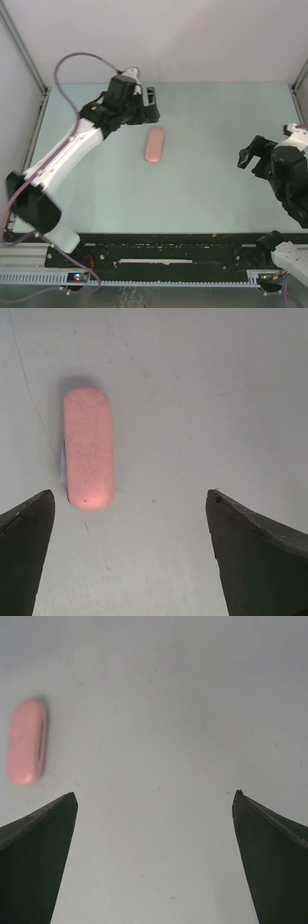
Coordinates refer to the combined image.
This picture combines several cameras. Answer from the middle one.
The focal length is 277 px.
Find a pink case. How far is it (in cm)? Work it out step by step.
Position in the image: (88, 457)
Endpoints: (84, 387), (88, 511)
Apparent size = √((88 - 84)² + (511 - 387)²) = 124 px
True size ≈ 16.1 cm
Depth = focal length × true size / apparent size = 277 × 16.1 / 124 = 36.0 cm
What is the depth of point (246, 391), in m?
0.469
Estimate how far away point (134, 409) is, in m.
0.409
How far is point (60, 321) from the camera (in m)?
0.379
